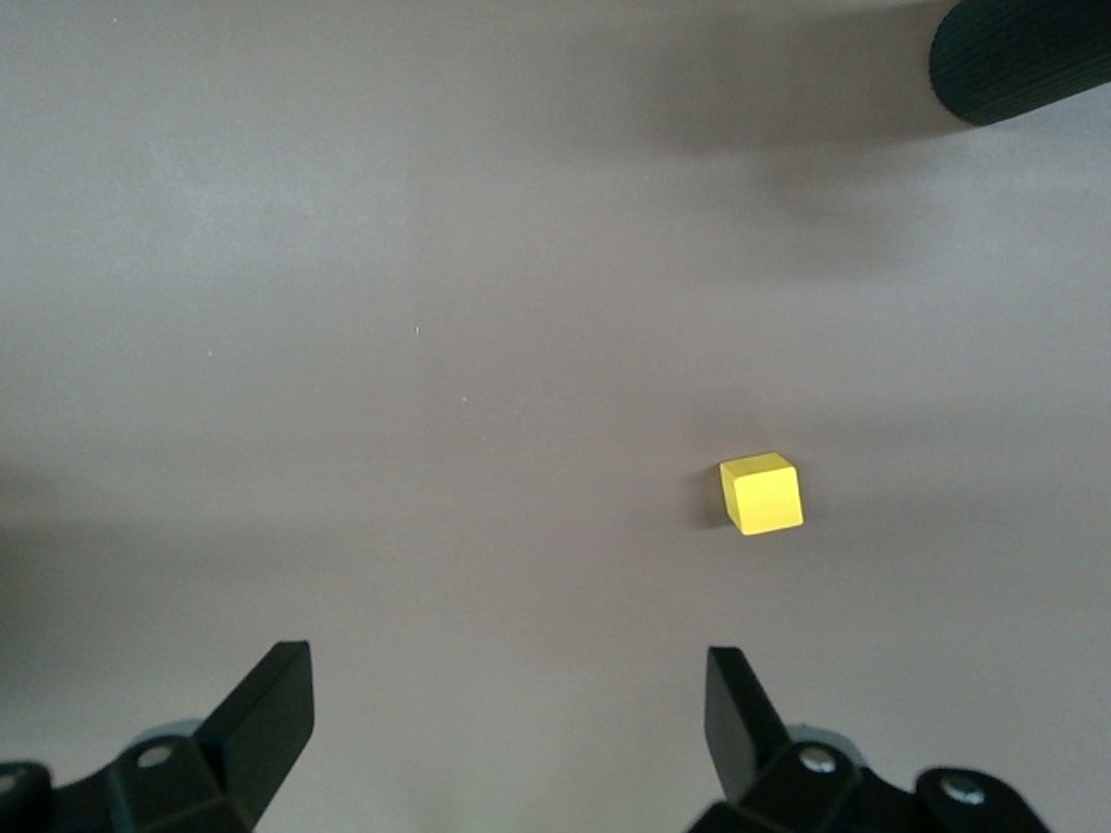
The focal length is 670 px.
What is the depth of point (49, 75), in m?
0.512
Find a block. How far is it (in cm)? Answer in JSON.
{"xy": [757, 485], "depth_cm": 52.8}
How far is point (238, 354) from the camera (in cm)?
55.5
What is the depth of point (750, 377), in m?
0.555
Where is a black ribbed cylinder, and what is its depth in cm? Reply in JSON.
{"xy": [1009, 59], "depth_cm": 41.5}
